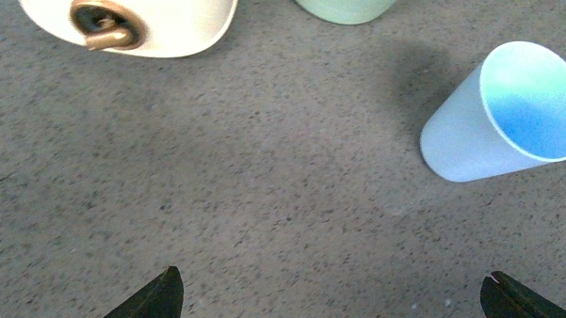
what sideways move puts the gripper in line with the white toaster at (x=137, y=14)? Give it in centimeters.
left by 9.4 centimeters

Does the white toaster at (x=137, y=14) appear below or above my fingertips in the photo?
above

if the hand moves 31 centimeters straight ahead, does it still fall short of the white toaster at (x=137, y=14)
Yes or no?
no

